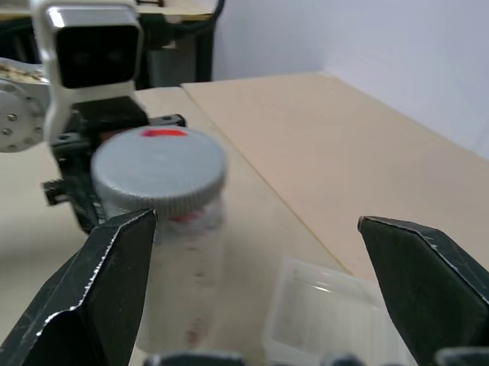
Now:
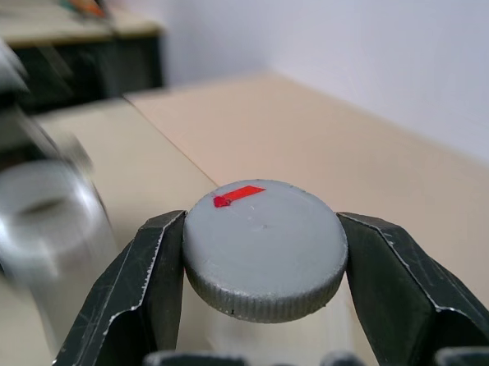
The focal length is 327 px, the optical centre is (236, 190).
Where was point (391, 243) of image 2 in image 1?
on the gripper
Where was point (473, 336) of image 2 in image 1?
on the gripper
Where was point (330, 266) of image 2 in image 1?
moved
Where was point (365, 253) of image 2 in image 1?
on the gripper
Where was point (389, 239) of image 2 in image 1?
on the gripper
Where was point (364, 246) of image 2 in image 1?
on the gripper
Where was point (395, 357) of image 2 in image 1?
on the gripper
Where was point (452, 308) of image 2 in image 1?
on the gripper
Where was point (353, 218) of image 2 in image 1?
on the gripper
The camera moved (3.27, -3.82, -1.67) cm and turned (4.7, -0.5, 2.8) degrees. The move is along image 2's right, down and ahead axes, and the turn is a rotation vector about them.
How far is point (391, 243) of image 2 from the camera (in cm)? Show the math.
Same point in image 1: it moves with the camera, so can't triangulate
Estimated depth ≈ 7.3 cm
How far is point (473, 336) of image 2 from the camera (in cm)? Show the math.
Same point in image 1: it moves with the camera, so can't triangulate
Estimated depth ≈ 5.7 cm
